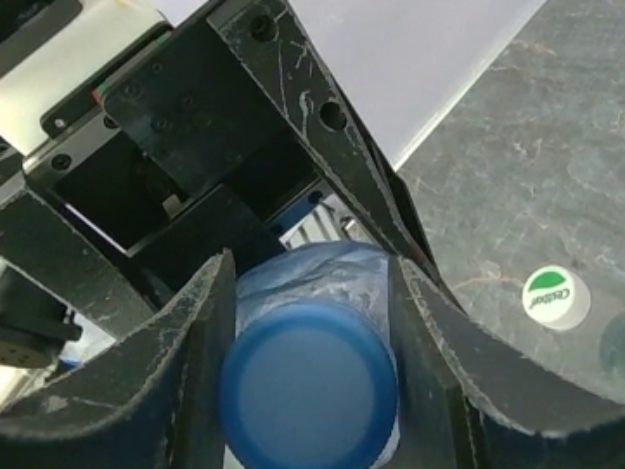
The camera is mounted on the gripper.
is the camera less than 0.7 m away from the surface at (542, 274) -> yes
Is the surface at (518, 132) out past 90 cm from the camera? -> no
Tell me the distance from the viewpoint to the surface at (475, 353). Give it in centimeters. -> ~9 cm
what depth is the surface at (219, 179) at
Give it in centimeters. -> ~22 cm
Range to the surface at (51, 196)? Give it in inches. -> ~8 in
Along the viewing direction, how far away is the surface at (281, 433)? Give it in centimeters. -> ~12 cm
